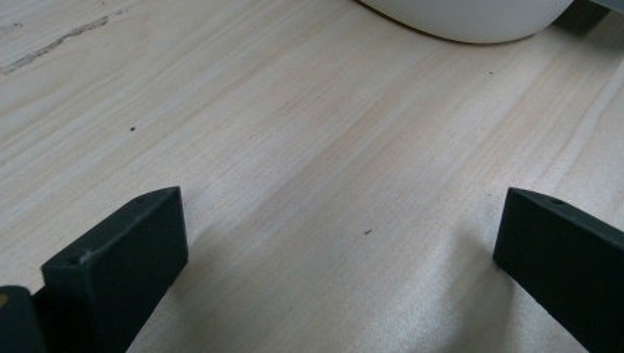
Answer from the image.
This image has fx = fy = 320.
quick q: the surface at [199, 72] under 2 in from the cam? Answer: No
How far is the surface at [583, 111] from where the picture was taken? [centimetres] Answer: 12.0 cm
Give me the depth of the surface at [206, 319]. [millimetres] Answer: 87 mm
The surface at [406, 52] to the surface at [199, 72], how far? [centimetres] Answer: 8.6 cm
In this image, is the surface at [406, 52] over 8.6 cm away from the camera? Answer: Yes
